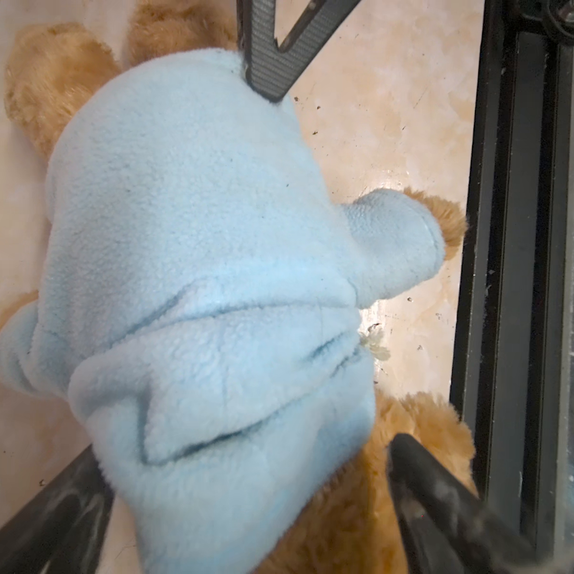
Taking the top-left corner as the origin, which would have the maximum y pixel coordinate, the paw at (172, 27) or the teddy bear at (188, 324)?
The teddy bear.

Would the teddy bear at (188, 324) be in the half of this photo touching the neighbouring image if the neighbour went on the right?
No.

In a horizontally flipped, selfie-style version of this photo, is the paw at (172, 27) on the left or right?
Right.

